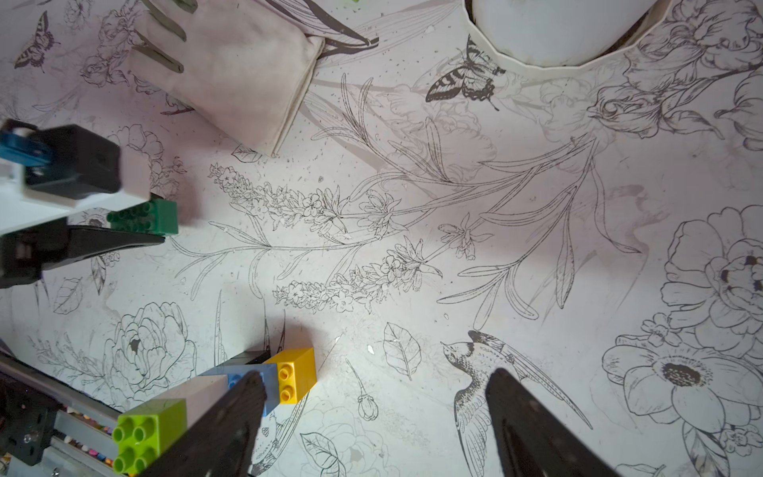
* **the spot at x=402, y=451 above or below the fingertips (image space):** below
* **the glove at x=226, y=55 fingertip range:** 357 millimeters
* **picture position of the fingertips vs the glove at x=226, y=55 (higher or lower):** lower
